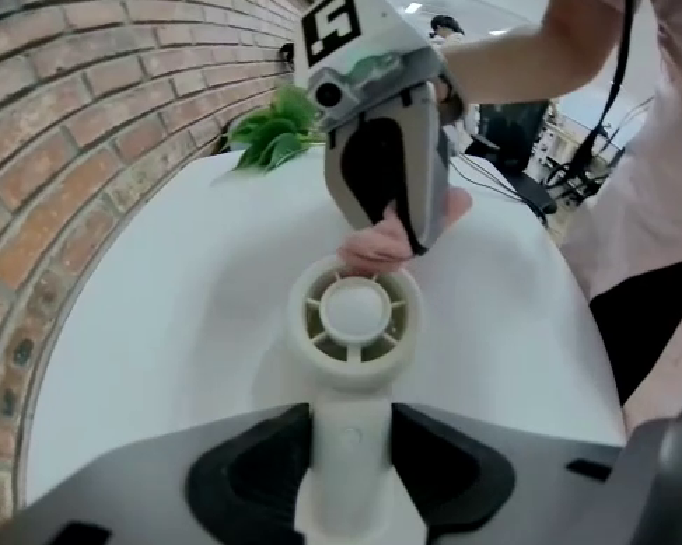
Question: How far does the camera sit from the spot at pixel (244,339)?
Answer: approximately 135 millimeters

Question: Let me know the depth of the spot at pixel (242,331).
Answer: approximately 139 millimeters

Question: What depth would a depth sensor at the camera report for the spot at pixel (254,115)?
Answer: approximately 269 millimeters

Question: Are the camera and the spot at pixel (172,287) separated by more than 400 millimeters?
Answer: no

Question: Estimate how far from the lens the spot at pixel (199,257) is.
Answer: approximately 190 millimeters

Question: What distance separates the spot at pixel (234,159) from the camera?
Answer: approximately 347 millimeters

